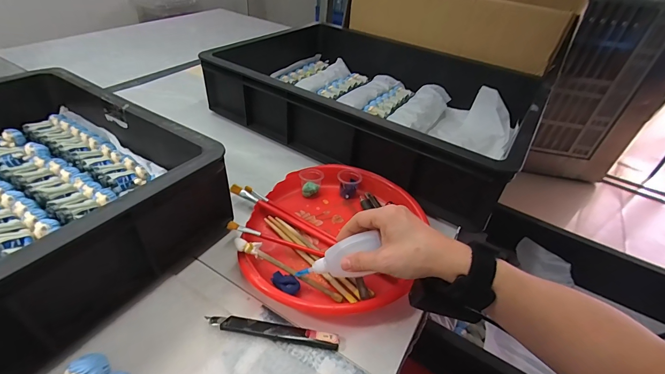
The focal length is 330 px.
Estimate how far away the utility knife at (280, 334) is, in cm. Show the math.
Opposite edges: (205, 318), (339, 343)
Actual span across the line of sight ≈ 14.1 cm
Span in the image = √((339 − 205)² + (343 − 318)²) = 136 px
Depth = focal length × actual span ÷ span in the image = 330 × 14.1 ÷ 136 = 34.2 cm
